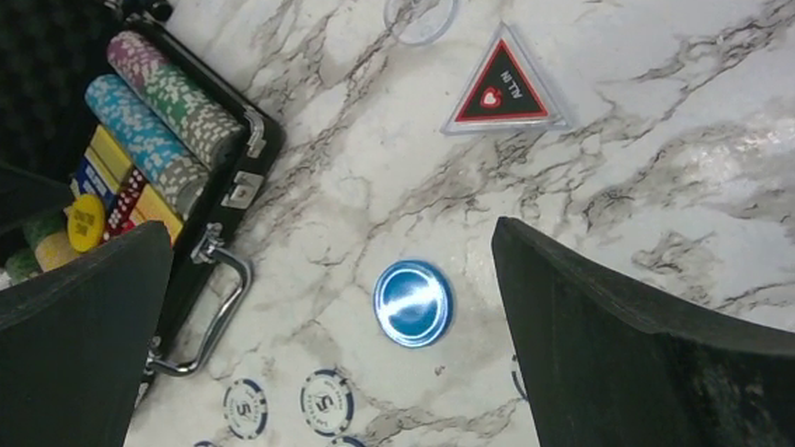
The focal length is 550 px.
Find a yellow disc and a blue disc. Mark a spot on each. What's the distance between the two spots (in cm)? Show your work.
Yellow disc: at (89, 215), depth: about 47.4 cm
Blue disc: at (412, 294), depth: about 32.4 cm
Offset across the image: about 26.6 cm
Depth offset = 47.4 - 32.4 = 15.0 cm
Total distance = sqrt(offset across the image^2 + depth offset^2) = sqrt(26.6^2 + 15.0^2) = 30.5 cm
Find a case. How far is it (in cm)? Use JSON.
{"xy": [4, 39], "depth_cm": 43.9}
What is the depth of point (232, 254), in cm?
41.5
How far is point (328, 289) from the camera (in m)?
0.361
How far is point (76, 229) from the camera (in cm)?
48.2
